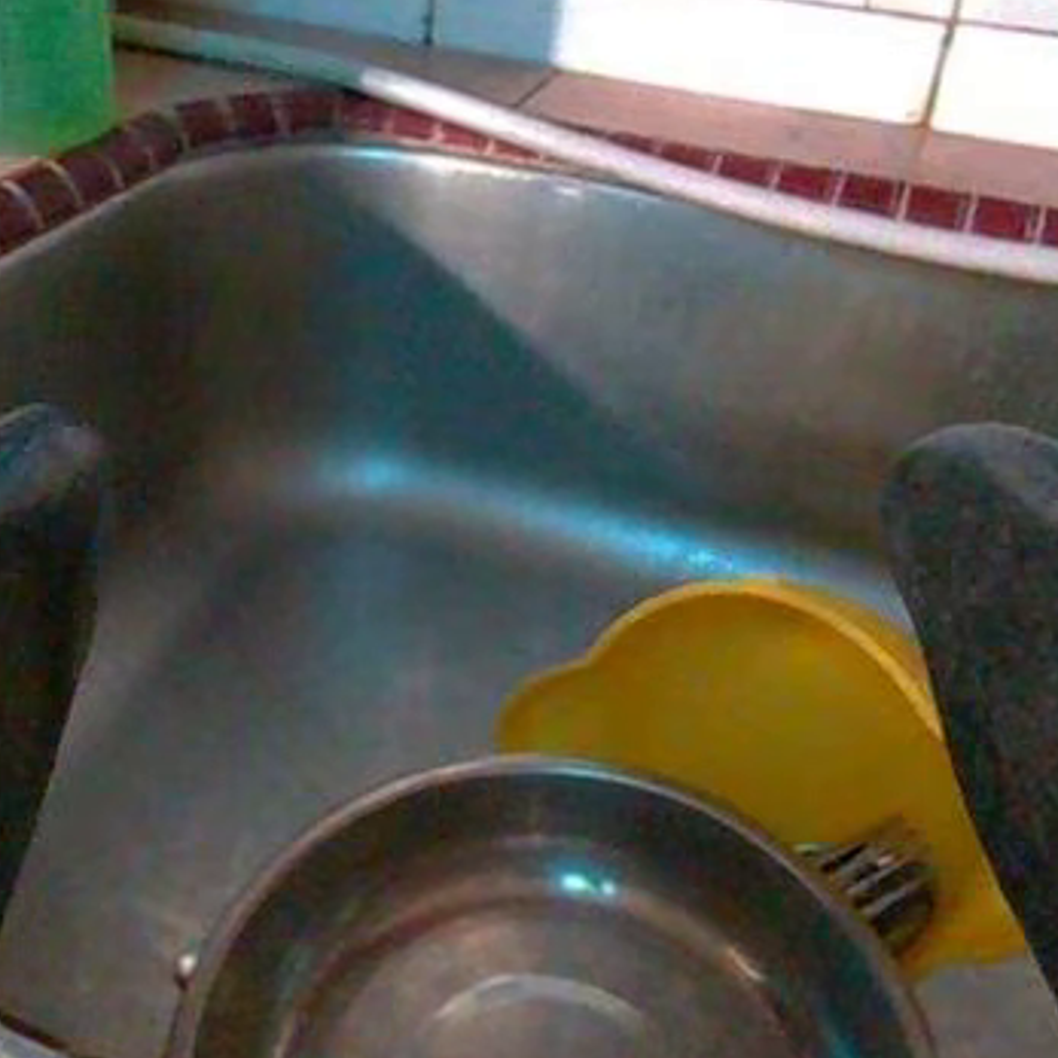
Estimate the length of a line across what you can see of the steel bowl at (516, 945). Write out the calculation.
Actual size ≈ 16.1 cm
Edge pixels: (211, 945), (882, 945)
Apparent size = 882 - 211 = 671 px
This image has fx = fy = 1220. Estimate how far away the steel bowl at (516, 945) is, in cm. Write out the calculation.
Distance = focal length * actual size / apparent size = 1220 * 16.1 / 671 = 29.3 cm
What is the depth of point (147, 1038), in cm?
30.7
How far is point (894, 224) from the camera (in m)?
0.364
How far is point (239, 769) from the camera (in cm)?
37.4
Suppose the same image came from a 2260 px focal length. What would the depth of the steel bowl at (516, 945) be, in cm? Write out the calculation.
Distance = focal length * actual size / apparent size = 2260 * 16.1 / 671 = 54.2 cm
